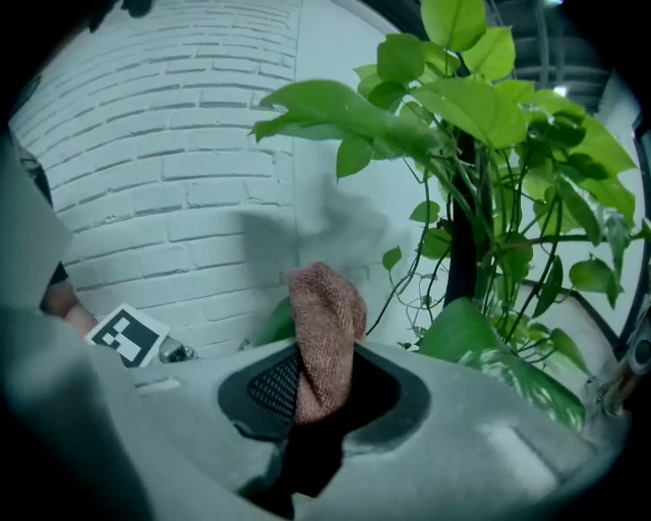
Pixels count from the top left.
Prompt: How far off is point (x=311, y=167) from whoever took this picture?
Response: I'd estimate 36.4 centimetres.

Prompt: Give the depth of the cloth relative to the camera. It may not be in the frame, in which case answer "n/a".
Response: Looks like 6.3 centimetres.

